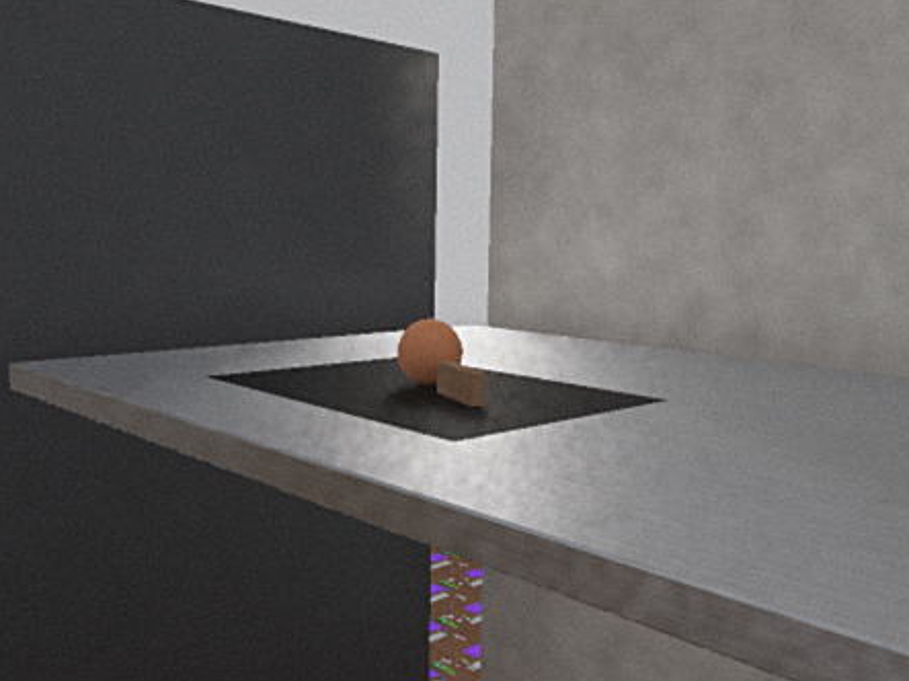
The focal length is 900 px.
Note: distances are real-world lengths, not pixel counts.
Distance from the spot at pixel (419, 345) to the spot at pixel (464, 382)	3 inches
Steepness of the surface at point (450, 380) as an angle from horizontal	90°
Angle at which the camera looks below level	7°
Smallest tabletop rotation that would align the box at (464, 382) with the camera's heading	25°
